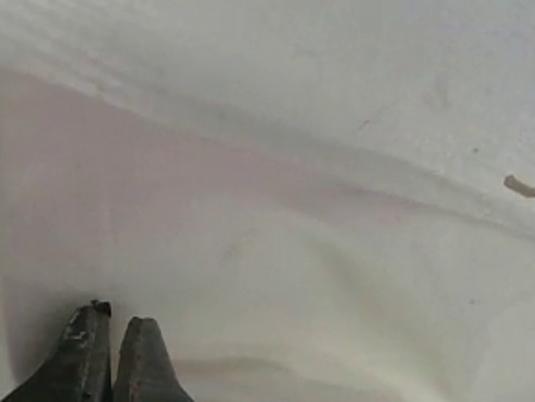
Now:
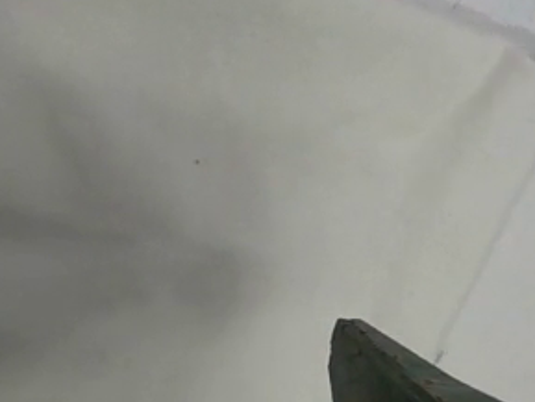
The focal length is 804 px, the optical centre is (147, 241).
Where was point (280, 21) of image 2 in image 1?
[407, 280]
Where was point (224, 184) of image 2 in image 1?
[361, 395]
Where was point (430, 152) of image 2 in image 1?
out of view
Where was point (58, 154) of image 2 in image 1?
[239, 364]
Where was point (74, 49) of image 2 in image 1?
[256, 293]
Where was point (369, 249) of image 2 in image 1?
out of view
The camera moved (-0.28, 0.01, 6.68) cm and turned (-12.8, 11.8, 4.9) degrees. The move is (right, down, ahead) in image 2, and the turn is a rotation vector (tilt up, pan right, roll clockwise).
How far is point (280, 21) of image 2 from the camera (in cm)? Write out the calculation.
Match in image 1: (407, 280)
Lens distortion: small
With the camera's turn undone = (407, 280) rotated by (12.8, -11.8, -4.9) degrees = (230, 86)
Shift in y = 86 - 21 = 65 px
Pixels from centre = 86 - 241 = -155 px
Depth = (focal length * move down - pixels from centre * move ahead) / shift = (804 * 0.01 - (-155) * 6.68) / 65 = (8.04 - (-1035.4)) / 65 = 1043.44 / 65 = 16.1 cm
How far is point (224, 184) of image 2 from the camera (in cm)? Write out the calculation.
Match in image 1: (361, 395)
Lens distortion: small
With the camera's turn undone = (361, 395) rotated by (12.8, -11.8, -4.9) degrees = (192, 200)
Shift in x = 192 - 224 = -32 px
Pixels from centre = 192 - 147 = 45 px
Depth = (focal length * move right - pixels from centre * move ahead) / shift = (804 * (-0.28) - 45 * 6.68) / (-32) = (-225.12 - 300.6) / (-32) = -525.72 / (-32) = 16.4 cm
